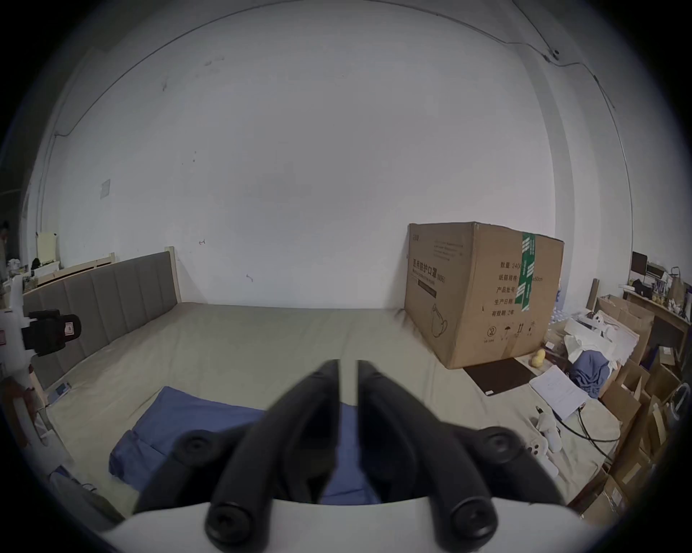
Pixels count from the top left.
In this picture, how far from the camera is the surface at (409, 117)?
94.4 cm.
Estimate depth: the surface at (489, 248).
Close to 51.8 cm.
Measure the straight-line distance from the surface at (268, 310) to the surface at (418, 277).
About 82.1 cm apart.
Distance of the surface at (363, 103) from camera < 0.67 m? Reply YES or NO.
NO
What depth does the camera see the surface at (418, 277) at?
It's about 97.8 cm away.
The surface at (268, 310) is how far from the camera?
I'd estimate 108.7 cm.
